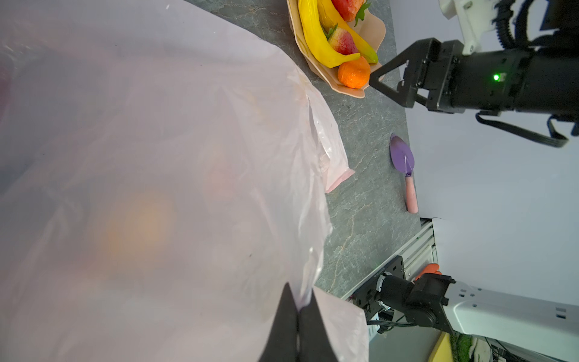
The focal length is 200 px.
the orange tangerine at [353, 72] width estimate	0.056 m
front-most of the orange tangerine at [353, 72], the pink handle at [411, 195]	The orange tangerine
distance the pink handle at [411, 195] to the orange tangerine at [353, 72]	0.390 m
